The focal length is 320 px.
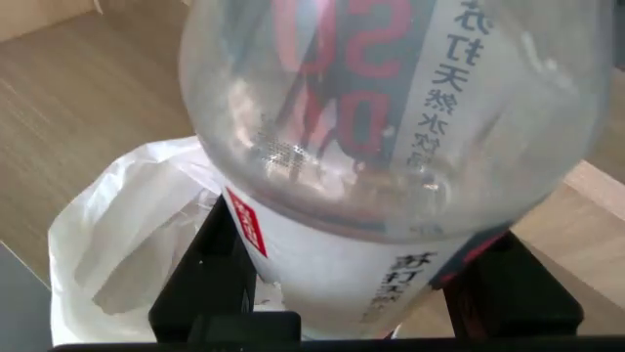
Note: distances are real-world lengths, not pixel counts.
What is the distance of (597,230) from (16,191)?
80.1cm

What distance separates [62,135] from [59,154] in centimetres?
3.5

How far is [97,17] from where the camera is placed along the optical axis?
607 mm

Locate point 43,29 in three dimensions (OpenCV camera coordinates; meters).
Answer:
(-0.470, -0.250, 0.557)

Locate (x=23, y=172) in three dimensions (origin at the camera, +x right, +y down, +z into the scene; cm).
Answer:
(-38.2, 0.0, 42.1)

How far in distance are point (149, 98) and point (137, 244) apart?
0.267 meters

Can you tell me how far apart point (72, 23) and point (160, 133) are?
30.1cm

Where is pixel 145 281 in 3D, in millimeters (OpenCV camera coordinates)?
(-196, 127, 373)

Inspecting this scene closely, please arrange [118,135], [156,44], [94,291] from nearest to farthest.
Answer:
[94,291]
[118,135]
[156,44]

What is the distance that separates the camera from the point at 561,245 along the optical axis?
1.681ft

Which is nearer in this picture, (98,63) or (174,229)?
(174,229)

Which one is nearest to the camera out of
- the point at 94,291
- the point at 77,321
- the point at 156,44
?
the point at 77,321

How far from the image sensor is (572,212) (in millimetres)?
466

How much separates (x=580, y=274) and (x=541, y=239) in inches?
3.50

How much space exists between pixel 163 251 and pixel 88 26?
0.478m

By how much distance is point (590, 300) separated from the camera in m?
0.514

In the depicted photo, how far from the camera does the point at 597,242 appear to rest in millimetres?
476

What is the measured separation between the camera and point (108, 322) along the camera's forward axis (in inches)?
11.64

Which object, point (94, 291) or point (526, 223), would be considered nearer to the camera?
point (94, 291)

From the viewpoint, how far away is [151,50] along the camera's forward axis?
1.971ft

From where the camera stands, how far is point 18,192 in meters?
0.406

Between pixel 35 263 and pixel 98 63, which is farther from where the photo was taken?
pixel 98 63

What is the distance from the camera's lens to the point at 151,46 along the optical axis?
0.606m
